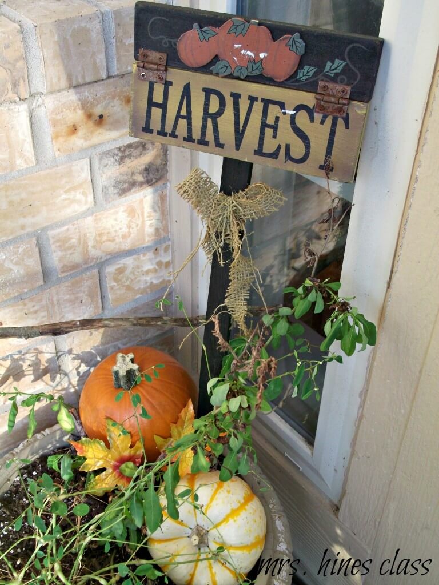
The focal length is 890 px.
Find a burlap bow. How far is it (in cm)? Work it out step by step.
Position in the image: (228, 229)
Edges: (203, 171), (245, 329)
Size in pixels = sqrt((245 - 203)^2 + (329 - 171)^2) = 163 px
Real size: about 17.8 cm
Depth = focal length * real size / size in pixels = 890 * 17.8 / 163 = 97.2 cm
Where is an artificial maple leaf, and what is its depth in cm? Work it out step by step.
Position in the image: (178, 434)
Edges: (179, 476), (190, 398)
Size in pixels = sqrt((190 - 179)^2 + (476 - 398)^2) = 79 px
Real size: about 9.7 cm
Depth = focal length * real size / size in pixels = 890 * 9.7 / 79 = 109.3 cm
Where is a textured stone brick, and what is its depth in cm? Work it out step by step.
Position in the image: (110, 233)
Edges: (53, 255), (167, 209)
Size in pixels = sqrt((167 - 53)^2 + (255 - 209)^2) = 123 px
Real size: about 16.1 cm
Depth = focal length * real size / size in pixels = 890 * 16.1 / 123 = 116.5 cm
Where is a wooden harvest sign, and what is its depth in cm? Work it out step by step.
Position in the image: (247, 123)
Edges: (133, 100), (358, 144)
Size in pixels = sqrt((358 - 133)^2 + (144 - 100)^2) = 229 px
Real size: about 23.1 cm
Depth = focal length * real size / size in pixels = 890 * 23.1 / 229 = 89.8 cm
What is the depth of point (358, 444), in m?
1.07
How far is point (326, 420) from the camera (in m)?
1.12
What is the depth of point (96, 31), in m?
1.03
